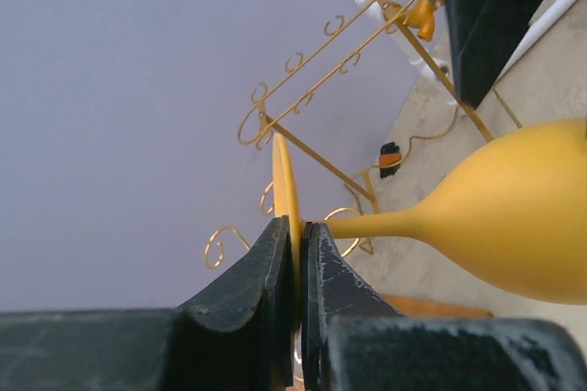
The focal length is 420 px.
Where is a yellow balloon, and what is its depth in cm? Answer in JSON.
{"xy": [579, 225], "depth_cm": 14.3}
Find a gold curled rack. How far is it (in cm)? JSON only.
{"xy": [397, 20], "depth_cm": 55.2}
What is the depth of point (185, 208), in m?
0.677
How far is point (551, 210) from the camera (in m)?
0.145
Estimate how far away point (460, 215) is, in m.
0.157
